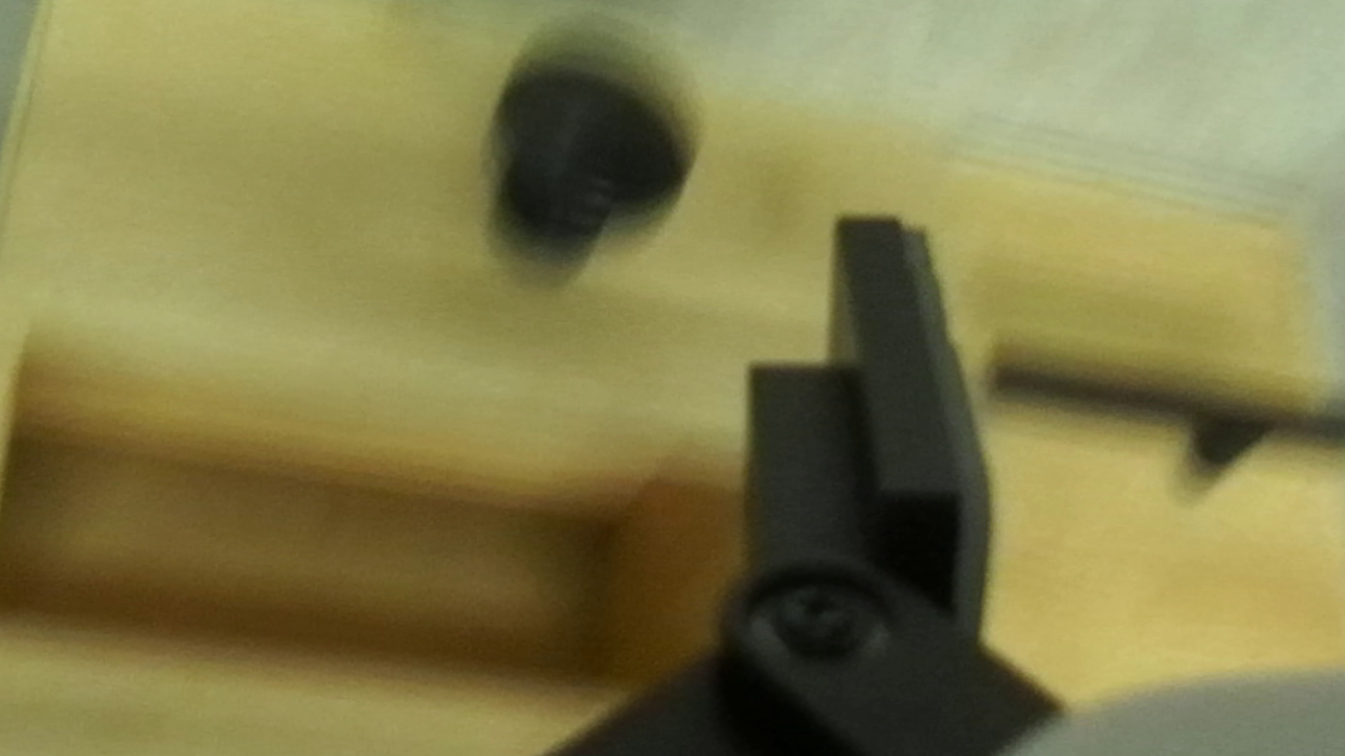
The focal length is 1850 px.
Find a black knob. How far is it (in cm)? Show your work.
Position in the image: (595, 138)
Edges: (489, 146), (693, 146)
Apparent size = 693 - 489 = 204 px
Real size ≈ 3.2 cm
Distance from the camera = focal length * real size / apparent size = 1850 * 3.2 / 204 = 29.0 cm
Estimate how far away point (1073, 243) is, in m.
0.49
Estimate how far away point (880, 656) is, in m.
0.10
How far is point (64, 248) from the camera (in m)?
0.26
